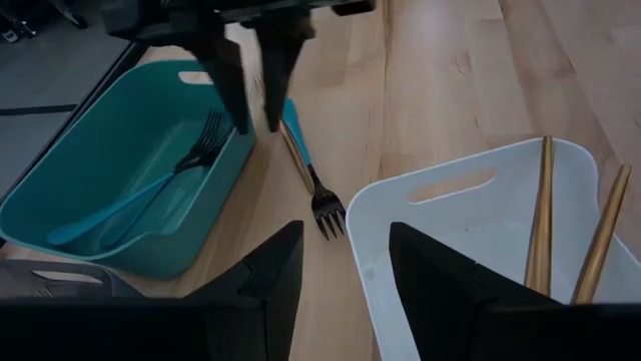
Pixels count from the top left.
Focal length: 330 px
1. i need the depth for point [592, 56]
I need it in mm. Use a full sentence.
The distance between the lens and point [592, 56] is 326 millimetres.
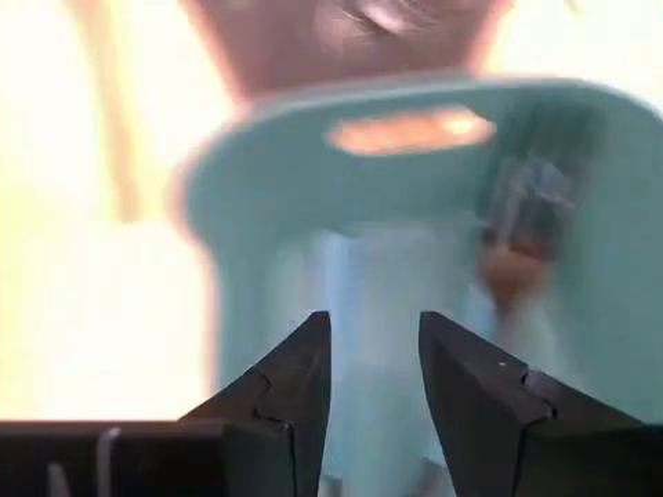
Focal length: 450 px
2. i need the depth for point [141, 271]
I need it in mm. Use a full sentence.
The distance between the lens and point [141, 271] is 197 millimetres.
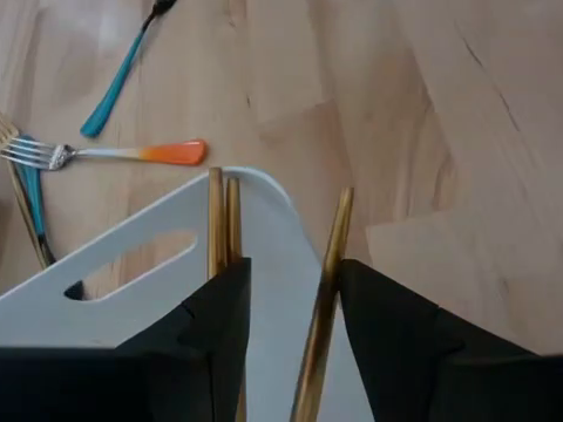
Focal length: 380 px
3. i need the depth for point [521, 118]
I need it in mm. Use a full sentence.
The distance between the lens and point [521, 118] is 179 millimetres.
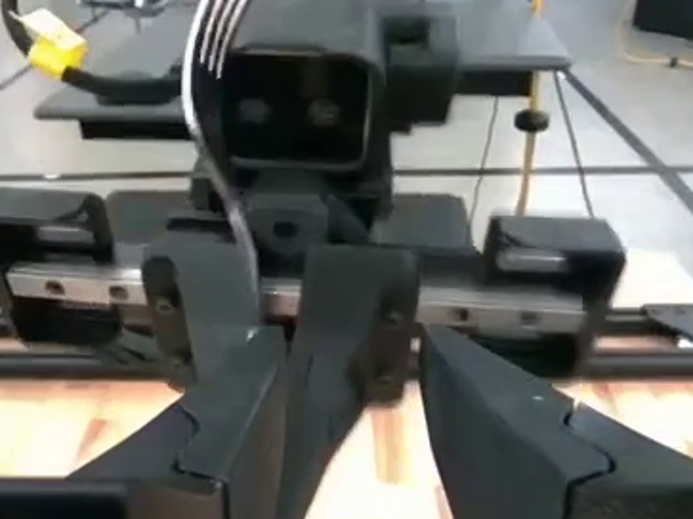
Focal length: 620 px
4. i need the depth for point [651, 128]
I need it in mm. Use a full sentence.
The distance between the lens and point [651, 128] is 3255 millimetres.
